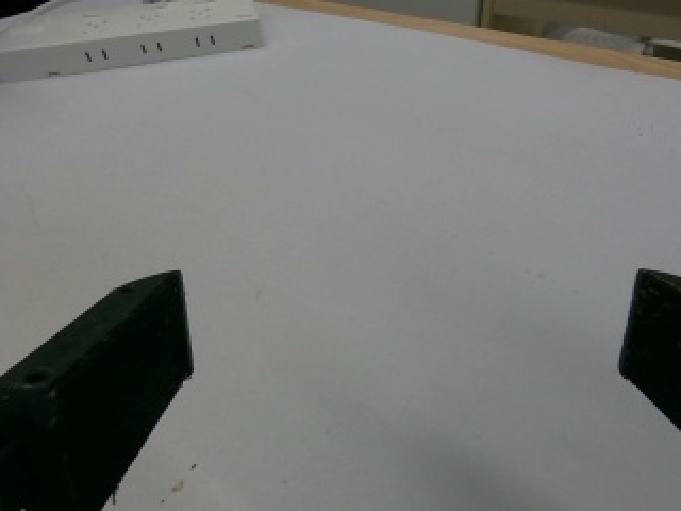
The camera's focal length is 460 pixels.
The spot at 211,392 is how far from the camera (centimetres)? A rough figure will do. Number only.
16
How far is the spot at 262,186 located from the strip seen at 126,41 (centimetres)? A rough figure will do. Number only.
23
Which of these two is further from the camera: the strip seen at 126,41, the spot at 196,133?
strip seen at 126,41
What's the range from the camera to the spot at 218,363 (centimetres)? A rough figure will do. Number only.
17
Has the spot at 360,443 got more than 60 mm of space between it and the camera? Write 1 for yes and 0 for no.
1
